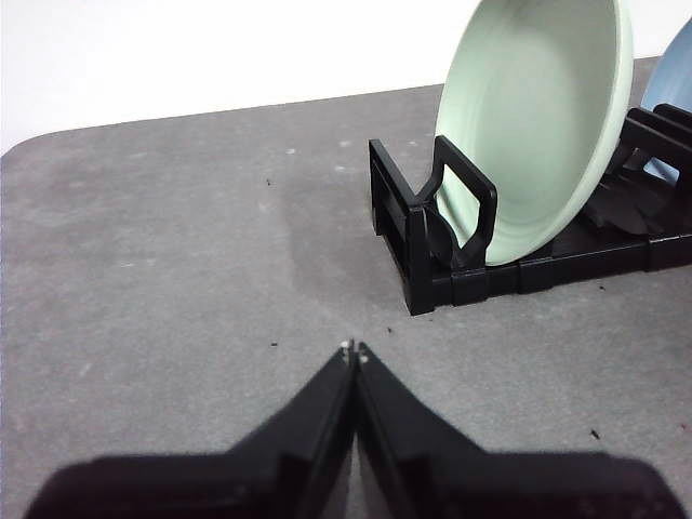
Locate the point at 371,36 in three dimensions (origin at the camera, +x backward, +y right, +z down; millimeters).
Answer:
(-710, 25, -323)

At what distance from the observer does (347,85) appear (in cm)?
74.3

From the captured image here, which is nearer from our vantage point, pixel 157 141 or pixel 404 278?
pixel 404 278

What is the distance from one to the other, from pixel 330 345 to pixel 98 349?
0.489 feet

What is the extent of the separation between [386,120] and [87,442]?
0.50 meters

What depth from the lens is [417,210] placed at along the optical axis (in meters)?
0.28

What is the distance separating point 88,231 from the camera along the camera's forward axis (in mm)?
448

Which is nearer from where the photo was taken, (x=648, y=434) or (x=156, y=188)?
(x=648, y=434)

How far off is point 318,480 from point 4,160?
2.356 ft

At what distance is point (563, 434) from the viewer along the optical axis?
24.1 cm

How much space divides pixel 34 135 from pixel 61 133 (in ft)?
0.16

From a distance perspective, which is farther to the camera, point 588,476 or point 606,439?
point 606,439

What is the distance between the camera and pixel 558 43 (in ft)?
1.01

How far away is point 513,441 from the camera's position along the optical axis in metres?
0.24

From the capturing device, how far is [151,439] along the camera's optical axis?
0.26 meters

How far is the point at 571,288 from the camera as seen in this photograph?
0.33 metres

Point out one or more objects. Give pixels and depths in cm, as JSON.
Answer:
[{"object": "green plate", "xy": [535, 119], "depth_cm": 32.5}]

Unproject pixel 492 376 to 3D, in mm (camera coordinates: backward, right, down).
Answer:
(-274, 77, 65)
